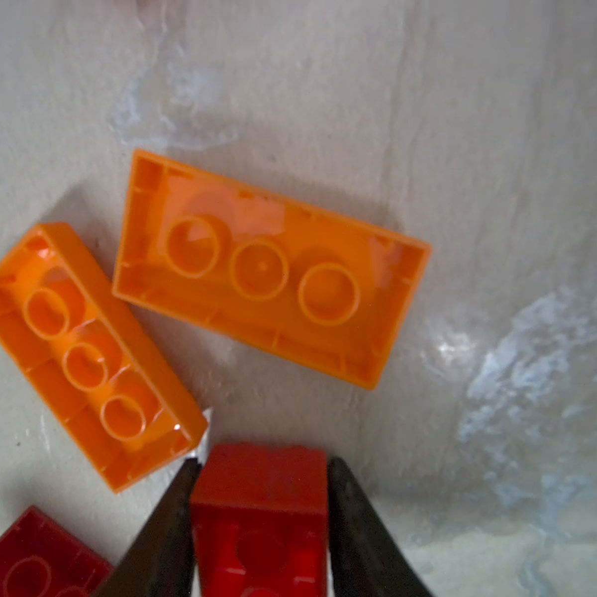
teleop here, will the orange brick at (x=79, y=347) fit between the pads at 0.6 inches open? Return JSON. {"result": false}
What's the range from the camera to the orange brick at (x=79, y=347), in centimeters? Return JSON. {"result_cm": 8.8}
